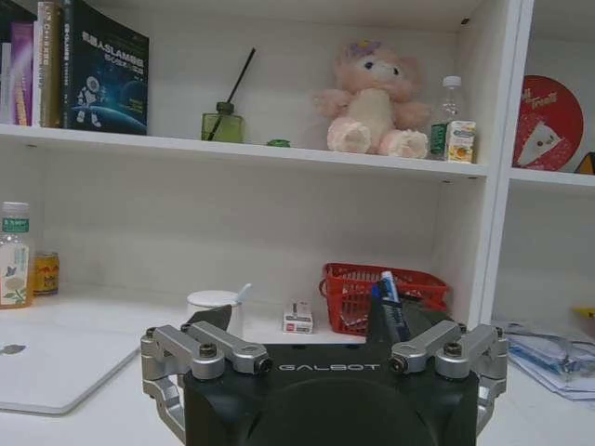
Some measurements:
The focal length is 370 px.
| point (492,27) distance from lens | 642 millimetres |
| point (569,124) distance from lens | 748 millimetres |
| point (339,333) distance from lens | 720 millimetres |
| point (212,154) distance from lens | 672 millimetres |
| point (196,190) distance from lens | 866 millimetres |
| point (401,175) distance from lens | 734 millimetres |
